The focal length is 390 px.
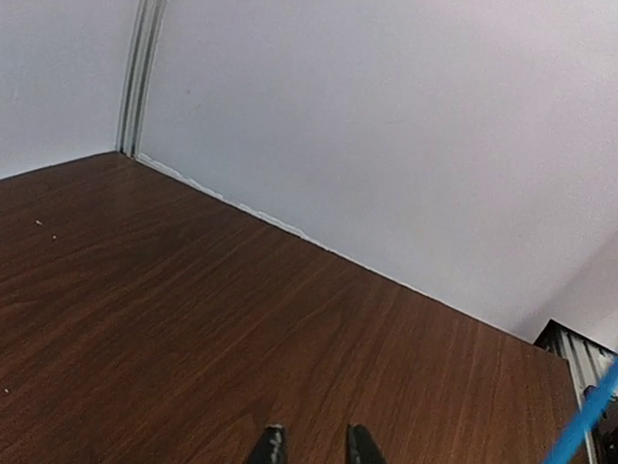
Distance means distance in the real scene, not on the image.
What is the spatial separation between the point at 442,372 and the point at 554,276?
233 mm

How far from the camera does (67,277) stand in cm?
28.6

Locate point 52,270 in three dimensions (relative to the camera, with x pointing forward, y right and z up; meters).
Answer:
(0.287, -0.222, -0.033)

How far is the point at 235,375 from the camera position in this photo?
25.8 cm

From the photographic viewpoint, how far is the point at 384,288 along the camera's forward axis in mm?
421

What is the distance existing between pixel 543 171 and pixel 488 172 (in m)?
0.067

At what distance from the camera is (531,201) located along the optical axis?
414 mm

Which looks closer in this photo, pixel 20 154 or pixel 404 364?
pixel 404 364

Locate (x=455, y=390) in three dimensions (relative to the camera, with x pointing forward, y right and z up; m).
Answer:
(0.300, 0.125, -0.135)

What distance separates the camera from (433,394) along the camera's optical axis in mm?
289

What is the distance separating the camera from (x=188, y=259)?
367 mm

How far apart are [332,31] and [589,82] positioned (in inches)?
12.45

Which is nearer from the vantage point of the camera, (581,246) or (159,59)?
(581,246)

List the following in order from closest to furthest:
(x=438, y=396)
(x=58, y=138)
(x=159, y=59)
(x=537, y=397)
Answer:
(x=438, y=396)
(x=537, y=397)
(x=58, y=138)
(x=159, y=59)

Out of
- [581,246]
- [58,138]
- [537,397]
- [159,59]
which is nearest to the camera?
[537,397]

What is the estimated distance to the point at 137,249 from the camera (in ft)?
1.162

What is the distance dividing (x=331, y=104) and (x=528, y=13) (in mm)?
269

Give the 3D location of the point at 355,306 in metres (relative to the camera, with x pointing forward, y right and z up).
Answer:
(0.376, 0.045, -0.073)

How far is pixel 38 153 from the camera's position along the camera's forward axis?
0.459 meters

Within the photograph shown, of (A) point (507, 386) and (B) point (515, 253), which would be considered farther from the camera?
(B) point (515, 253)

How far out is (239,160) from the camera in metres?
0.552

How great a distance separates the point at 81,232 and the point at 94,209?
5.3cm

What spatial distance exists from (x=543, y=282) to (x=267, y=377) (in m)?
0.371
